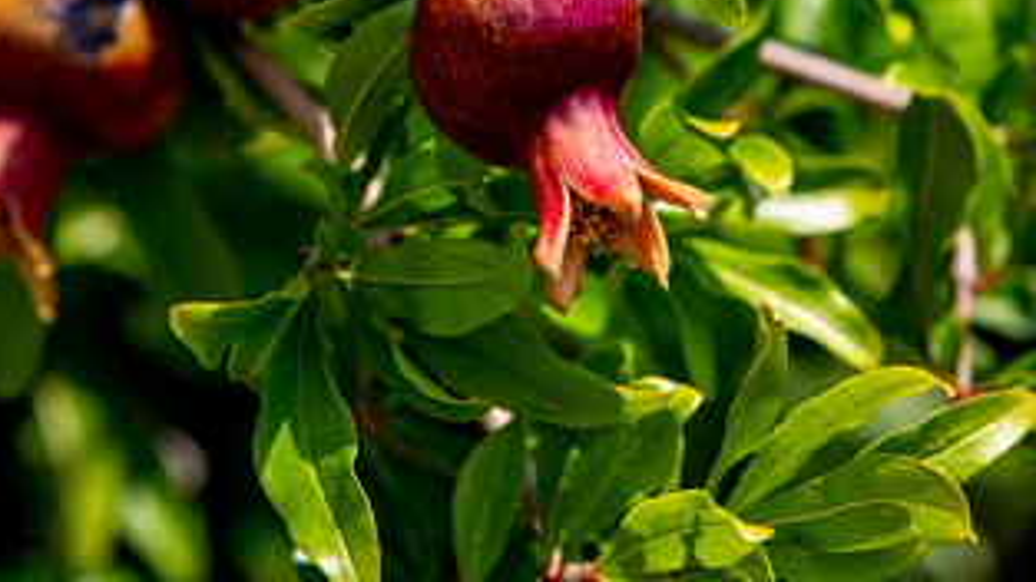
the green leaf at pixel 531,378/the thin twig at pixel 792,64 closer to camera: the green leaf
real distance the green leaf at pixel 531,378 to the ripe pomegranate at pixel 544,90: 2.0in
